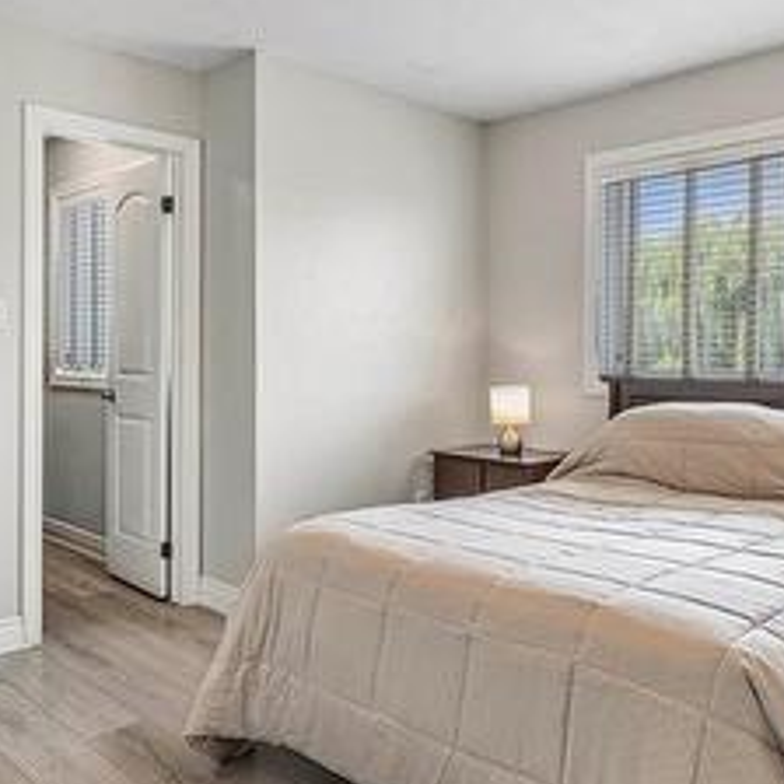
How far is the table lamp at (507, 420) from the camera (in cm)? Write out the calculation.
Edges: (511, 383), (510, 457)
Real size ~ 35.3 cm
Size in the image = sqrt((511 - 510)**2 + (457 - 383)**2) = 74 px
Focal length ~ 860 px
Depth = focal length * real size / size in the image = 860 * 35.3 / 74 = 410.2 cm
